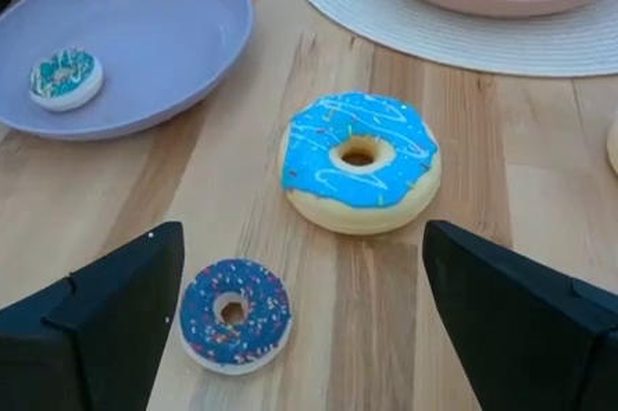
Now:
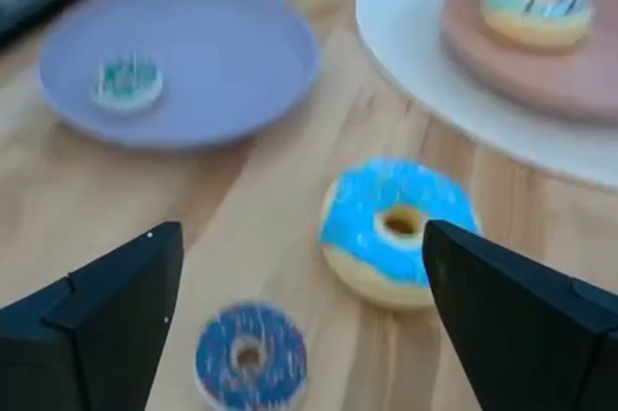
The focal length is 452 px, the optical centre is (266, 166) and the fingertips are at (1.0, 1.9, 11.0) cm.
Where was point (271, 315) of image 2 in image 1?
[246, 270]
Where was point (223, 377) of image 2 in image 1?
[209, 335]
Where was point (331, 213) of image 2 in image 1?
[288, 158]
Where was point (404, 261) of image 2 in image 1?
[368, 190]
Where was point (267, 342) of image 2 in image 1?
[246, 294]
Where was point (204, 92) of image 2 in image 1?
[146, 70]
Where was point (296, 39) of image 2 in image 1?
out of view
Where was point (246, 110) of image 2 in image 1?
[187, 78]
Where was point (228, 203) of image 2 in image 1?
[190, 170]
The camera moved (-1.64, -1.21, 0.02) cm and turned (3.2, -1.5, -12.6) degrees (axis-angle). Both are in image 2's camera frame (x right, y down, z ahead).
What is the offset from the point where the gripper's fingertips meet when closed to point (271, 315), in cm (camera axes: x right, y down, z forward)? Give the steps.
In image 1: (246, 270)
Lens distortion: small
Corrected for the turn = (246, 270) rotated by (-3.2, 1.5, 12.6) degrees = (232, 291)
Parallax in x = 232 - 271 = -39 px
Pixels from centre = 232 - 266 = -34 px
Depth = (focal length * move right - pixels from centre * move ahead) / parallax = (452 * (-1.64) - (-34) * 0.02) / (-39) = (-741.28 - (-0.68)) / (-39) = -740.6 / (-39) = 19.0 cm
Right of the camera = (x - centre x) * depth / focal length = (271 - 266) * 19.0 / 452 = 0.2 cm
Down from the camera = (y - centre y) * depth / focal length = (315 - 166) * 19.0 / 452 = 6.3 cm
From the fingertips = (right, down, depth) - fingertips = (0.2, 6.3, 19.0) - (1.0, 1.9, 11.0) = (-0.8, 4.4, 8.0) cm
Between the fingers? no
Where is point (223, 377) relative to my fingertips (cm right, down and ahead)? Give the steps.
In image 1: (209, 335)
Lens distortion: small
Corrected for the turn = (209, 335) rotated by (-3.2, 1.5, 12.6) degrees = (181, 348)
Parallax in x = 181 - 223 = -42 px
Pixels from centre = 181 - 266 = -85 px
Depth = (focal length * move right - pixels from centre * move ahead) / parallax = (452 * (-1.64) - (-85) * 0.02) / (-42) = (-741.28 - (-1.7)) / (-42) = -739.58 / (-42) = 17.6 cm
Right of the camera = (x - centre x) * depth / focal length = (223 - 266) * 17.6 / 452 = -1.7 cm
Down from the camera = (y - centre y) * depth / focal length = (377 - 166) * 17.6 / 452 = 8.2 cm
From the fingertips = (right, down, depth) - fingertips = (-1.7, 8.2, 17.6) - (1.0, 1.9, 11.0) = (-2.7, 6.3, 6.6) cm
Between the fingers? no
